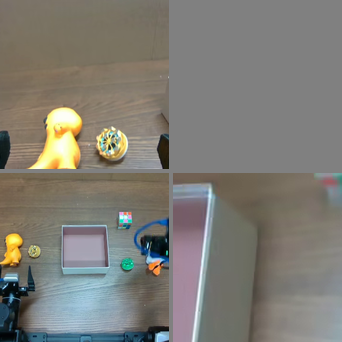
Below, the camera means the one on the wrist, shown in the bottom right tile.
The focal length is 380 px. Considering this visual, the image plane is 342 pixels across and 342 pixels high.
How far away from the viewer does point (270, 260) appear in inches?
14.93

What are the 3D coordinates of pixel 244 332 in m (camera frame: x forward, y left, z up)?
(0.348, 0.010, -0.065)

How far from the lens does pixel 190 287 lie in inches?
15.92

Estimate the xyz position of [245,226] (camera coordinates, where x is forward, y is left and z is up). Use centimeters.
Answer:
(35.5, 0.9, 2.8)

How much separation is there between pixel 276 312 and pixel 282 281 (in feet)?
0.095

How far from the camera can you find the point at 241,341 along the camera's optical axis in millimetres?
342

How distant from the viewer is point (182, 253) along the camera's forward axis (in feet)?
1.368

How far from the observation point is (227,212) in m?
0.323

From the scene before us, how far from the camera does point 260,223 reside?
15.57 inches

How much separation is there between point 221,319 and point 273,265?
0.278ft

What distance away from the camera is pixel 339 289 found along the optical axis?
1.131ft

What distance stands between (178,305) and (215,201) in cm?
13.8

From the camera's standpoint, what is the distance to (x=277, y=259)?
1.237ft

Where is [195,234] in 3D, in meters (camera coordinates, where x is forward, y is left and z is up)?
(0.413, 0.058, 0.023)

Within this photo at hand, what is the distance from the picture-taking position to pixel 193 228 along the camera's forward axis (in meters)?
0.398
